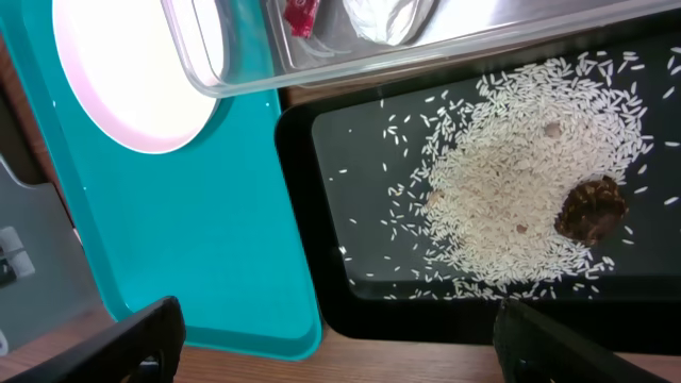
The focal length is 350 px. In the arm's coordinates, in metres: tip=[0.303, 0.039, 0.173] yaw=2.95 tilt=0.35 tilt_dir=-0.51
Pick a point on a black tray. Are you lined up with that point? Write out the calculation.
Black tray: at (628, 319)
Going straight down, the gripper lands at: (419, 166)
Offset right in the image ≈ 0.144 m
Offset up in the image ≈ -0.088 m
Image right, in the arm's axes = (cos(yaw), sin(yaw)) = (cos(2.95), sin(2.95)) = (-0.982, 0.190)
Image up, in the arm's axes = (-sin(yaw), cos(yaw)) = (-0.190, -0.982)
Move = offset right * image right + offset up * image up = 0.144 * (-0.982, 0.190) + (-0.088) * (-0.190, -0.982) = (-0.125, 0.114) m
Goal = tip + move = (0.303, 0.039) + (-0.125, 0.114) = (0.178, 0.153) m
Length of the move = sqrt((-0.125)^2 + 0.114^2) = 0.169 m
Lined up (within 0.02 m)? 0.169 >= 0.02, so no
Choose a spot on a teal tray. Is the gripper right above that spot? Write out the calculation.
Teal tray: at (183, 213)
Going straight down, the gripper lands at: (419, 166)
Offset right in the image ≈ -0.234 m
Offset up in the image ≈ -0.073 m
Image right, in the arm's axes = (cos(yaw), sin(yaw)) = (cos(2.95), sin(2.95)) = (-0.982, 0.190)
Image up, in the arm's axes = (-sin(yaw), cos(yaw)) = (-0.190, -0.982)
Move = offset right * image right + offset up * image up = -0.234 * (-0.982, 0.190) + (-0.073) * (-0.190, -0.982) = (0.244, 0.027) m
Goal = tip + move = (0.303, 0.039) + (0.244, 0.027) = (0.547, 0.066) m
Length of the move = sqrt(0.244^2 + 0.027^2) = 0.245 m
Lined up (within 0.02 m)? 0.245 >= 0.02, so no
